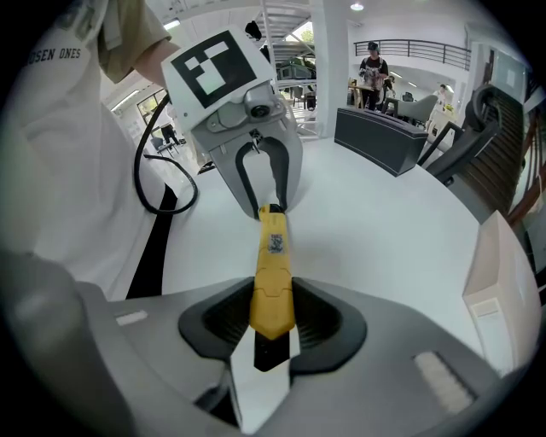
How far are the spot at pixel 265,206 and the spot at pixel 322,168 from each other, in cm? Leave out the unit.
Answer:
15.4
distance the spot at pixel 241,324 and the spot at pixel 253,281
I need it in cm. Leave out the unit.
Answer:
3.4
the camera and the spot at pixel 354,177 less than 10 cm apart?
Answer:
No
The spot at pixel 241,324 vs the spot at pixel 265,206: is the first one nearer the camera?
Answer:
Yes
Please report the distance between the lens and the spot at pixel 245,166. I need it in cm. Leave out the unit.
Answer:
28.3
